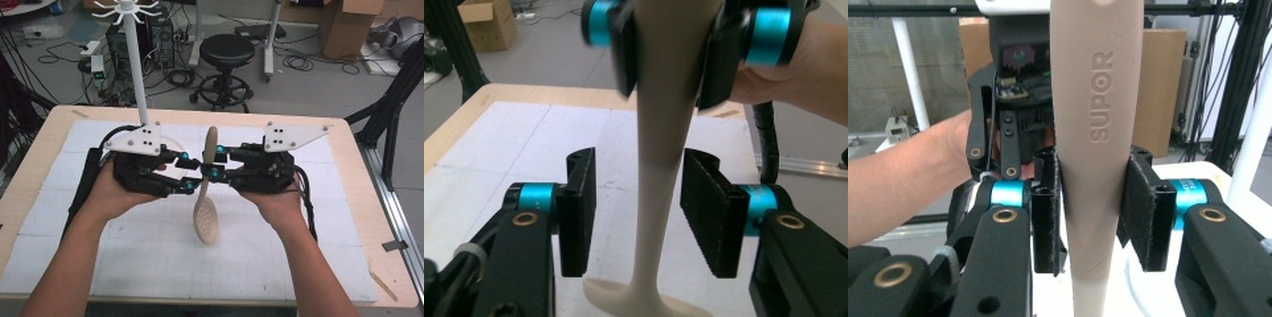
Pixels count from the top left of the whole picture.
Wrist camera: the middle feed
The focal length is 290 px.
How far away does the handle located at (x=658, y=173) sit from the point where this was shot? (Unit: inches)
The handle located at (x=658, y=173) sits about 4.6 inches away.

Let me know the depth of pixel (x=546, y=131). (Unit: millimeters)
It's 507 millimeters away.

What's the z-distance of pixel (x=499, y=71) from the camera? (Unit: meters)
2.003 meters from the camera.

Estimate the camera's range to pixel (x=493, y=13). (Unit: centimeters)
The depth is 208.8 centimeters.

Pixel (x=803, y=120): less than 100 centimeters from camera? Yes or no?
no

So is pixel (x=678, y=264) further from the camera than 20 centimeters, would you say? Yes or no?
yes

